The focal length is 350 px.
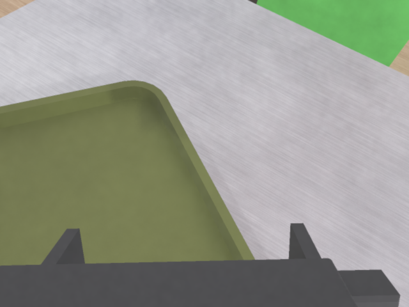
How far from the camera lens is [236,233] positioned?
22.7 cm

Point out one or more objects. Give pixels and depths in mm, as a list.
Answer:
- tray (109,181): 252 mm

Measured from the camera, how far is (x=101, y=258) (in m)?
0.220

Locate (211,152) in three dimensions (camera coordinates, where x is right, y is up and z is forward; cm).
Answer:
(0.5, 0.1, 28.5)

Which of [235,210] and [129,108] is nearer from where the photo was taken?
[235,210]

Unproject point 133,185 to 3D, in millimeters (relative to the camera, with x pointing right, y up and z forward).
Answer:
(-50, -23, 253)

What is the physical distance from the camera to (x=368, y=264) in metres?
0.248

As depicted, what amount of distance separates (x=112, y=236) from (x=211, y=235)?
6.5 centimetres

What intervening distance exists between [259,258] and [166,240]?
6.3 centimetres

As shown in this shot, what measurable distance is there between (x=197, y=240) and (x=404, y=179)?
0.614 ft

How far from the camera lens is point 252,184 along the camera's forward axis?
0.273m

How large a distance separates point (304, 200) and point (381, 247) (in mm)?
62

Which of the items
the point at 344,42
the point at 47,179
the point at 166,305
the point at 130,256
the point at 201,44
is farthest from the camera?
the point at 344,42

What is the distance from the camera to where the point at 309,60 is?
37.3 centimetres

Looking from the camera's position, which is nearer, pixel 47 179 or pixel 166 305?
pixel 166 305

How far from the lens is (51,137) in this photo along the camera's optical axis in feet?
0.873

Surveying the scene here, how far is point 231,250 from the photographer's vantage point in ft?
0.761

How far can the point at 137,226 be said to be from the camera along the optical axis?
0.773 feet
